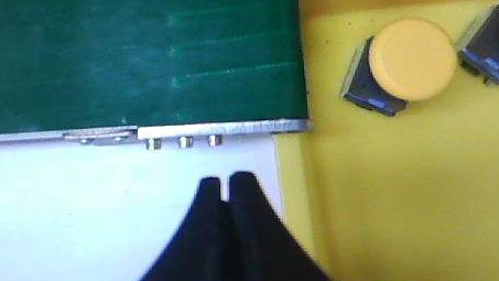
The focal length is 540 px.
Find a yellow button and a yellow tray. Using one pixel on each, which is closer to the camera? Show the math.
Yellow button: at (411, 52), depth ≈ 24.2 cm
Yellow tray: at (438, 209), depth ≈ 30.4 cm
Compare the depths: 24.2 < 30.4
Closer to the camera: yellow button
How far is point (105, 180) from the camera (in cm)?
30.9
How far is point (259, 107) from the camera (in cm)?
24.4
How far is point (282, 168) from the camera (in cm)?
27.9
